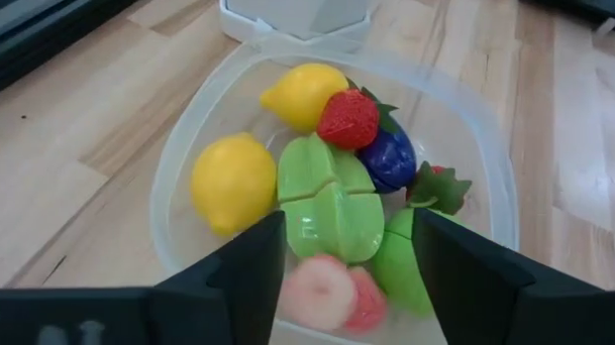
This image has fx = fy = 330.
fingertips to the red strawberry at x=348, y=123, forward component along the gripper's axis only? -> Something like 2.4 in.
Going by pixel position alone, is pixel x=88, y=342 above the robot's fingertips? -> Nope.
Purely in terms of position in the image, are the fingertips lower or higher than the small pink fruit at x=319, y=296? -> The fingertips are higher in the image.
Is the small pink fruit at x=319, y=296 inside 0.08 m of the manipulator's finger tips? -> yep
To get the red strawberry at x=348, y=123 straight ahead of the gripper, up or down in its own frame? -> Move up.
